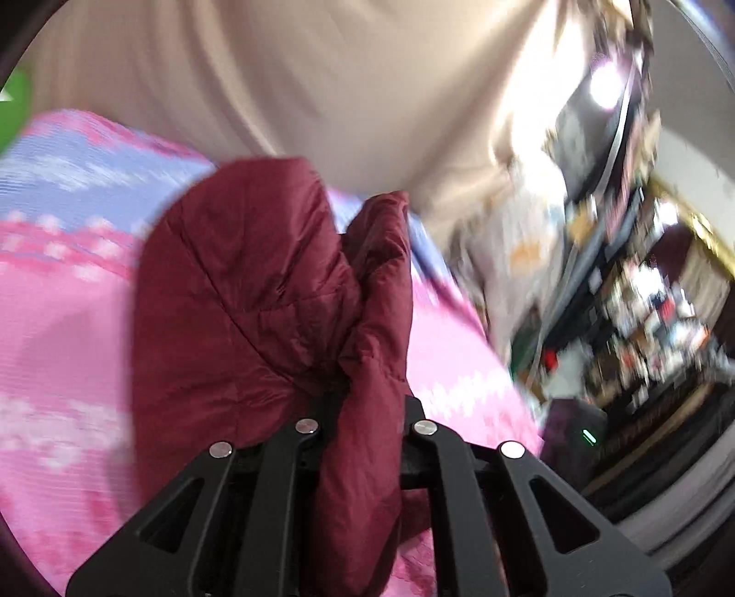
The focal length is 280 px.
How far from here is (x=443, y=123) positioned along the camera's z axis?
63.7 centimetres

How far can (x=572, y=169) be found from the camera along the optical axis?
1.283 metres

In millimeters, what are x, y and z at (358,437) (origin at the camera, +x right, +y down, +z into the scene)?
(-3, 37, 70)

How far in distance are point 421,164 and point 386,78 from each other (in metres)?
0.294

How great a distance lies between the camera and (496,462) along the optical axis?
6.5 cm

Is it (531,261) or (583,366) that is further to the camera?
(583,366)

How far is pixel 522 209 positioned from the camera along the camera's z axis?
2.364 ft

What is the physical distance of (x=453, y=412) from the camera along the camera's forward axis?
0.458m

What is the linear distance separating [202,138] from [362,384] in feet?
2.067

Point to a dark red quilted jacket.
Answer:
[238, 312]

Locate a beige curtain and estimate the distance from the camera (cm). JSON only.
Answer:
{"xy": [298, 86], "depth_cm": 43.8}

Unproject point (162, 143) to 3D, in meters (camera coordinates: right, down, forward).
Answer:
(-0.444, -0.334, 0.417)

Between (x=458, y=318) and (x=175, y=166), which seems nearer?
(x=175, y=166)

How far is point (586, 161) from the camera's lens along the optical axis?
1289 mm

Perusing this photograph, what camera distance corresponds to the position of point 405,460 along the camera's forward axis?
70 mm

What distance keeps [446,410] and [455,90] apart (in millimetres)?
744

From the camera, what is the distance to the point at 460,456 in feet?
0.208

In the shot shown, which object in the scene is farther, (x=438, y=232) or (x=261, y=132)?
(x=438, y=232)

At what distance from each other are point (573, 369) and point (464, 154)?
4.330 meters
